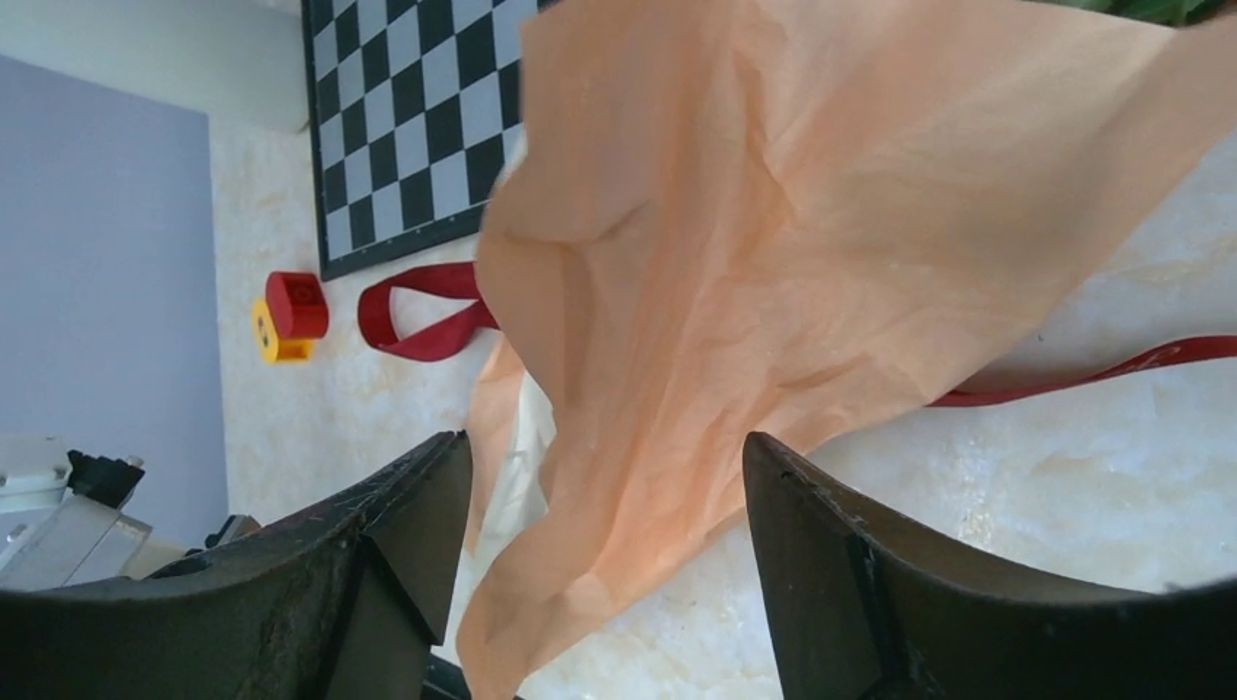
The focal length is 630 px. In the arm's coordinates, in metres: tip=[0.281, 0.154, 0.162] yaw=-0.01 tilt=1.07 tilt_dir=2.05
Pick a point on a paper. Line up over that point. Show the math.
Paper: pixel (760, 248)
Where the gripper would land: (817, 410)
Gap right in the picture ≈ -0.016 m
Gap up in the picture ≈ 0.062 m
Picture right, in the arm's axes = (cos(yaw), sin(yaw)) = (cos(-0.01), sin(-0.01)) = (1.000, -0.010)
Picture up, in the arm's axes = (-sin(yaw), cos(yaw)) = (0.010, 1.000)
Move = gap right × picture right + gap up × picture up = -0.016 × (1.000, -0.010) + 0.062 × (0.010, 1.000) = (-0.015, 0.062) m
Target = tip + move = (0.281, 0.154) + (-0.015, 0.062) = (0.266, 0.216) m
Distance to move = √((-0.015)² + 0.062²) = 0.064 m
Lined up already (within 0.02 m)? 0.064 ≥ 0.02, so no
